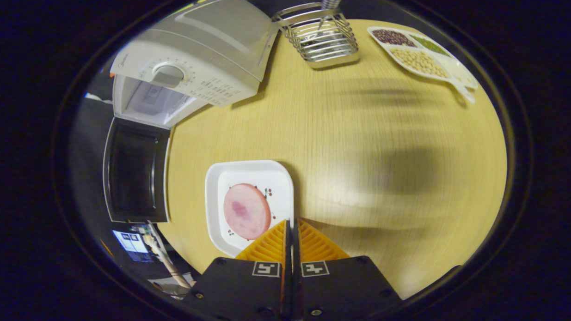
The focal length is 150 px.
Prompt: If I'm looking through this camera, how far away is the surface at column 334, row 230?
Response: About 12.7 cm

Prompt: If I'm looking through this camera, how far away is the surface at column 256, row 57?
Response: About 15.8 cm

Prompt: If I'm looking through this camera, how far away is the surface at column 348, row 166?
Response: About 13.0 cm

